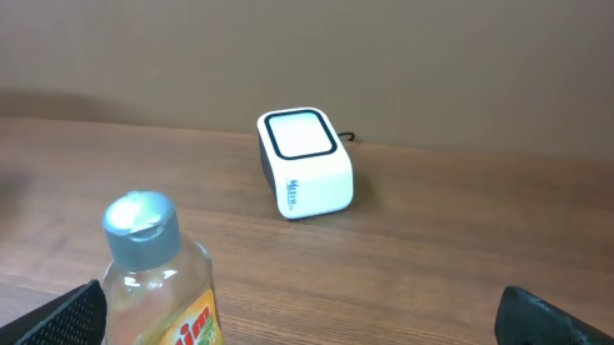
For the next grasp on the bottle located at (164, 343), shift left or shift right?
Left
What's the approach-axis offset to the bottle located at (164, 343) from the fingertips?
About 0.07 meters
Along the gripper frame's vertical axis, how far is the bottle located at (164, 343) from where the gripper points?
Down by 0.09 meters
